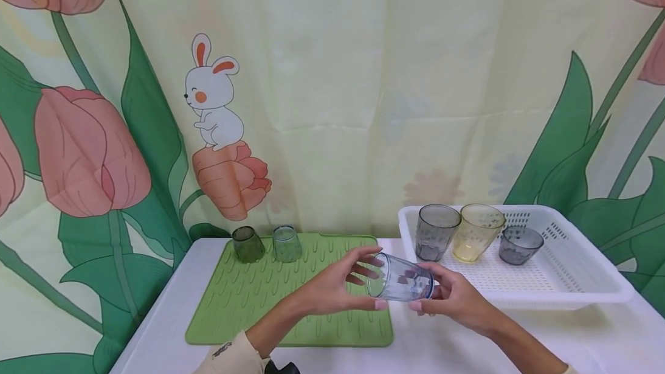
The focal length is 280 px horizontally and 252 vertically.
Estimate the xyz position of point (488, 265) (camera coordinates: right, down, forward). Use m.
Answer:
(0.353, 0.199, 0.654)

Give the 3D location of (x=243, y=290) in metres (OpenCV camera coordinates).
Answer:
(-0.202, 0.258, 0.619)

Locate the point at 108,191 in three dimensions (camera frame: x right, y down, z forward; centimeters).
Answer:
(-45.8, 1.1, 55.8)

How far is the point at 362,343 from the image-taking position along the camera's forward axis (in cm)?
50.8

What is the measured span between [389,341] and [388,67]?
0.566 meters

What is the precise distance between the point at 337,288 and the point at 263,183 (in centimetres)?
43.9

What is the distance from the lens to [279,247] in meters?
0.715

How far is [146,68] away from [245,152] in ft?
0.880

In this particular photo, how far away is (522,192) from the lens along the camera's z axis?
719 mm

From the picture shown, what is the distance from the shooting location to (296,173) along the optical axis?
2.279 feet

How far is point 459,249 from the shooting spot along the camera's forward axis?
65.5 cm

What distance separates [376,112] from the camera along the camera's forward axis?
1.991 ft

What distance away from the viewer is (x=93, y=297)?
49.4cm

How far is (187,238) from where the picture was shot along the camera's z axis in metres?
0.770

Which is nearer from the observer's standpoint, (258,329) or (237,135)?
(258,329)

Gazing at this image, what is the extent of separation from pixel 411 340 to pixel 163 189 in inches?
27.24

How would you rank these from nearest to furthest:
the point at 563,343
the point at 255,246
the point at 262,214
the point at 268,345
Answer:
1. the point at 268,345
2. the point at 563,343
3. the point at 255,246
4. the point at 262,214

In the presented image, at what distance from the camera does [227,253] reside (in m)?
0.725

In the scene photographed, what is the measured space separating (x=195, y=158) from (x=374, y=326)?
1.825 feet

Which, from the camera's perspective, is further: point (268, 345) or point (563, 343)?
point (563, 343)

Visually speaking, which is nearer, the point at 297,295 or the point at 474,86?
the point at 297,295

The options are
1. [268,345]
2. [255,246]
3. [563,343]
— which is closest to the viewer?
[268,345]

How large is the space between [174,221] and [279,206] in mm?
276
